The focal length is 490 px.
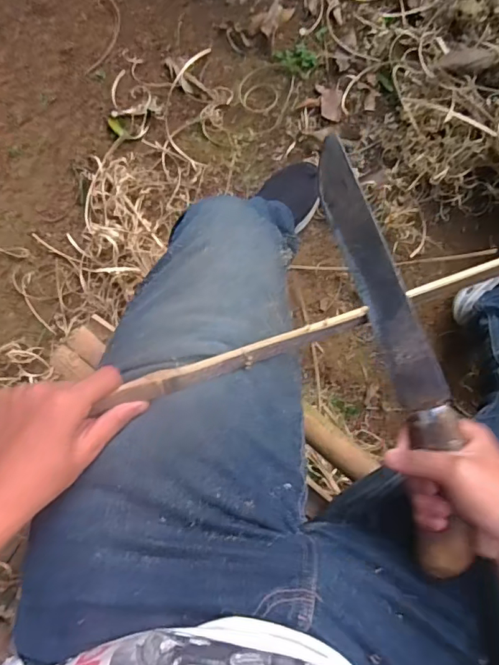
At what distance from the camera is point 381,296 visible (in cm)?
40.0

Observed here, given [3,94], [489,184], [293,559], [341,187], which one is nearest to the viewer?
[293,559]

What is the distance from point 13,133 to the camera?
1.023 metres

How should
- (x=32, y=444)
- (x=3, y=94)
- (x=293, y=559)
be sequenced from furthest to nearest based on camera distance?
(x=3, y=94) → (x=293, y=559) → (x=32, y=444)

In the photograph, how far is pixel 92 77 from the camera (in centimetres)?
99.6

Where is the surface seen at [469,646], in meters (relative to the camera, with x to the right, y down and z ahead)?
(0.165, 0.235, 0.368)

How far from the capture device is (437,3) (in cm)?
89.1

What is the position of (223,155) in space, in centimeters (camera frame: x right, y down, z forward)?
(-5.1, -35.2, 97.3)

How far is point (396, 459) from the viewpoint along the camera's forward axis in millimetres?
372

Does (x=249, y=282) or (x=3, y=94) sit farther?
(x=3, y=94)

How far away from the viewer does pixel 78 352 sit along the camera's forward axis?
50.6 cm

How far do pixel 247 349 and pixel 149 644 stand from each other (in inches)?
8.27

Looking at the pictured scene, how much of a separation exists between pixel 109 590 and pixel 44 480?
3.59 inches

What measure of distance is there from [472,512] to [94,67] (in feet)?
3.420

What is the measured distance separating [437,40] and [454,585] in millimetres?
894

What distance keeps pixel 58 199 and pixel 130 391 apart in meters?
0.758

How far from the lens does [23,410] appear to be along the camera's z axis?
0.349 metres

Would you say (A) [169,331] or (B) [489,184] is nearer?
(A) [169,331]

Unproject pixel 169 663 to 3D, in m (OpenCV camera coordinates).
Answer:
(-0.047, 0.195, 0.289)

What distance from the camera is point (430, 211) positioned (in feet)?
3.105

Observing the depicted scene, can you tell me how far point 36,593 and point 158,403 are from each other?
16.9cm

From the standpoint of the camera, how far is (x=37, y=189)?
3.238ft
